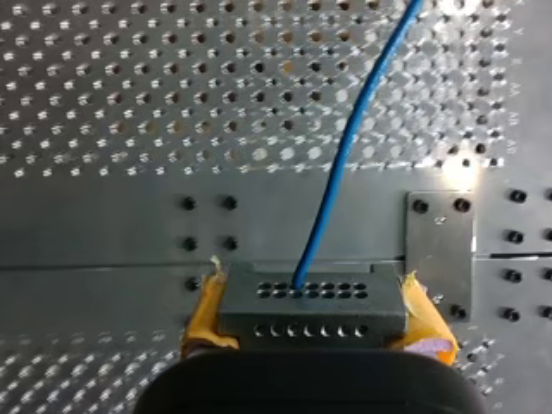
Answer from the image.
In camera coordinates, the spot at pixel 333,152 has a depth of 375 mm.
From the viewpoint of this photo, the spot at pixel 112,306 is 394 mm away.
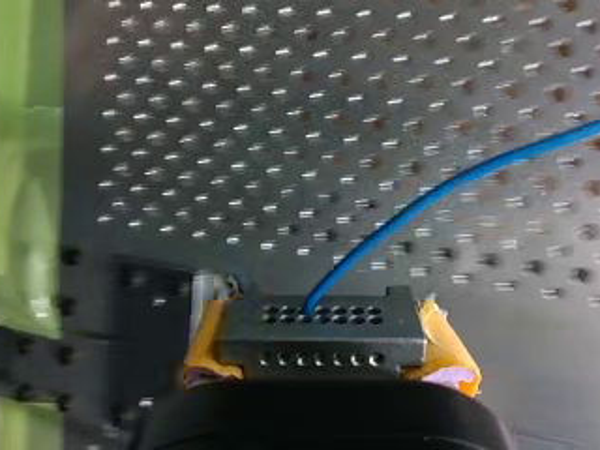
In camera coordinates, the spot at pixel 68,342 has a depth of 340 mm.
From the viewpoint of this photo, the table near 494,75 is 262 mm away.
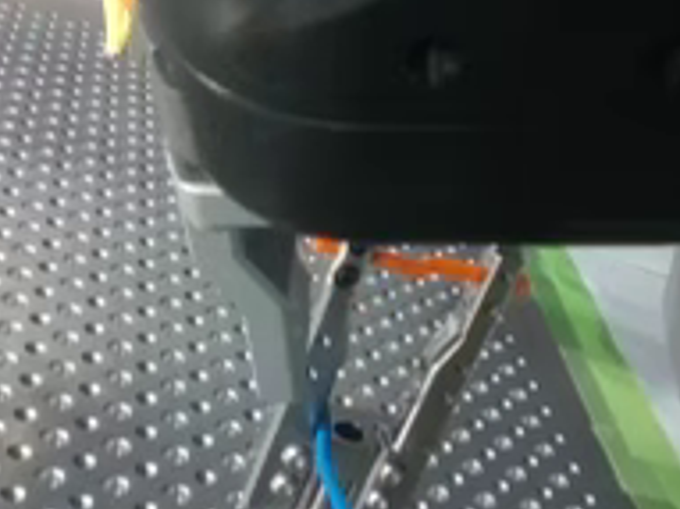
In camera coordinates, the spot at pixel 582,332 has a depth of 572 mm.
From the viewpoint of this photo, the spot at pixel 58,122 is 586 mm away.
